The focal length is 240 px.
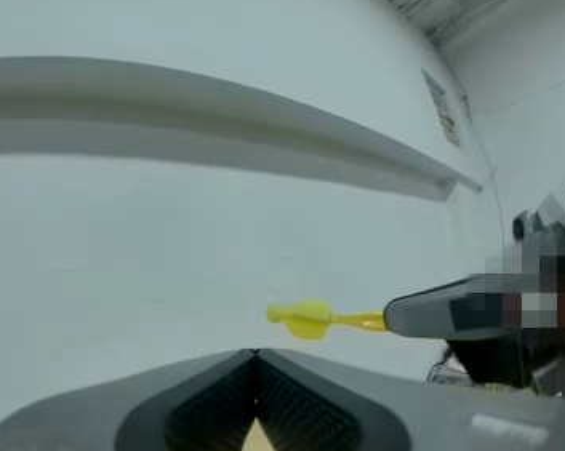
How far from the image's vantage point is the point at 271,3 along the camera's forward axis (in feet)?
2.11

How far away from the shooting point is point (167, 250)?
1.724ft

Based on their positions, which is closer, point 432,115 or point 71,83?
point 71,83

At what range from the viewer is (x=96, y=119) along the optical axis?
1.478 ft

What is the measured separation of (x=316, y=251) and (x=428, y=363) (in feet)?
3.79

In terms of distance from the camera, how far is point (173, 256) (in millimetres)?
533

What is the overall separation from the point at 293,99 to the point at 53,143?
613 mm

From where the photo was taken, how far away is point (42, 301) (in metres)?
0.35

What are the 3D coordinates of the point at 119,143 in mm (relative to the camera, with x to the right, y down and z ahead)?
(-385, -201, 480)

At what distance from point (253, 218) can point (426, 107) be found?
1.21 meters

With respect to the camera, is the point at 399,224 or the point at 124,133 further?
the point at 399,224

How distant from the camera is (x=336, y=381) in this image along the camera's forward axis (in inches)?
2.97

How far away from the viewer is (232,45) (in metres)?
0.53

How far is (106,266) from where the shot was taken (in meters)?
0.44

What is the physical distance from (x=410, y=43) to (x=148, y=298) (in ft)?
6.65

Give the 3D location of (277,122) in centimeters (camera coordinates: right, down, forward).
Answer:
(-1.0, -31.7, 71.0)

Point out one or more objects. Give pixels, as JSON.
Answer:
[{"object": "brush", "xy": [301, 320]}]

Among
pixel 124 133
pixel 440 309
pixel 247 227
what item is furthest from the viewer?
pixel 247 227
